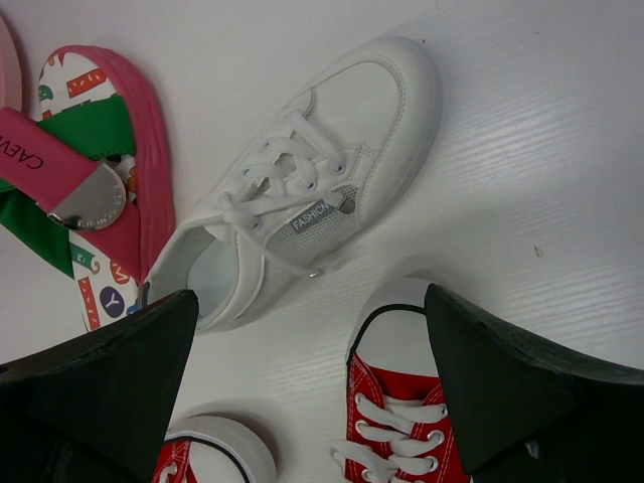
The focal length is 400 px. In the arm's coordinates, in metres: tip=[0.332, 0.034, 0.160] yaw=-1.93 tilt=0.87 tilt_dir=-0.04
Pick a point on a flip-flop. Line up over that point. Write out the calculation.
Flip-flop: pixel (102, 113)
Where the gripper would land: (385, 260)
Error right in the image ≈ -0.197 m
Error up in the image ≈ 0.109 m
Image right, in the arm's axes = (cos(yaw), sin(yaw)) = (cos(-1.93), sin(-1.93)) = (-0.352, -0.936)
Image up, in the arm's axes = (-sin(yaw), cos(yaw)) = (0.936, -0.352)
Move = error right × image right + error up × image up = -0.197 × (-0.352, -0.936) + 0.109 × (0.936, -0.352) = (0.171, 0.146) m
Goal = tip + move = (0.332, 0.034) + (0.171, 0.146) = (0.503, 0.180) m
Distance to move = √(0.171² + 0.146²) = 0.225 m
Lined up to begin with (within 0.02 m)? 0.225 ≥ 0.02, so no
